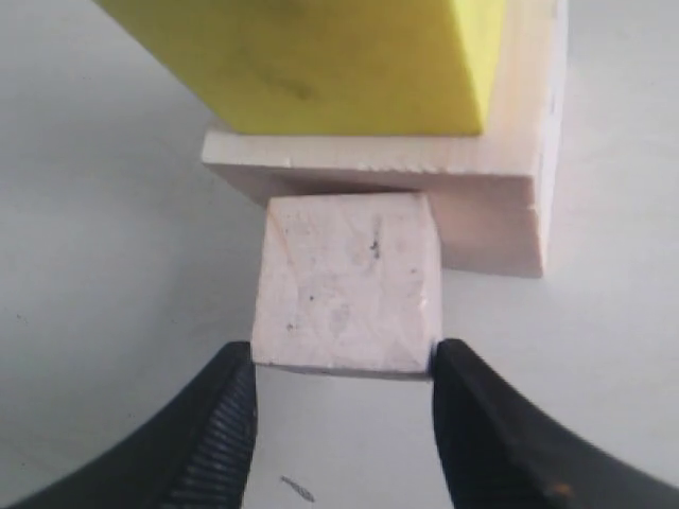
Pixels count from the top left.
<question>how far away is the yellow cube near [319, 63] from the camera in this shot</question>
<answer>9 centimeters</answer>
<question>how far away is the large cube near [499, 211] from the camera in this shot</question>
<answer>12 centimeters</answer>
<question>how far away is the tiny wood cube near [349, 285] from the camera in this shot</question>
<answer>11 centimeters</answer>
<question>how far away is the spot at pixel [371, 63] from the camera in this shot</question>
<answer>9 centimeters</answer>
